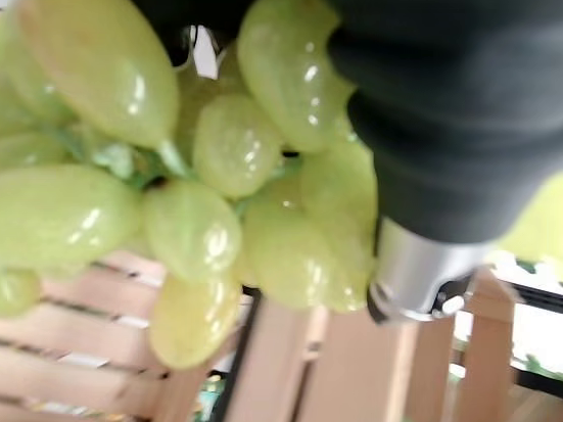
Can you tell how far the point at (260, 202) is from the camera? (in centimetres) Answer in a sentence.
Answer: In this image, the depth of the point at (260, 202) is roughly 9.3 cm.
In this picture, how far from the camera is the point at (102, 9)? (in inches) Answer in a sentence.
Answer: The distance from the camera to the point at (102, 9) is 2.5 in.
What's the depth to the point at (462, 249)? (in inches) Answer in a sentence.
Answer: The point at (462, 249) appears at a camera distance of 2.7 in.
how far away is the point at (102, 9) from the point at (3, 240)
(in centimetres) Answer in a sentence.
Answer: In the real scene, the point at (3, 240) and the point at (102, 9) are separated by 5.1 cm, point to point.
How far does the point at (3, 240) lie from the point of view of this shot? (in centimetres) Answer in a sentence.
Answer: The point at (3, 240) has a depth from the camera of 6.6 cm.
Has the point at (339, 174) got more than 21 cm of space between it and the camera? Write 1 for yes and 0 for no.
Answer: 0
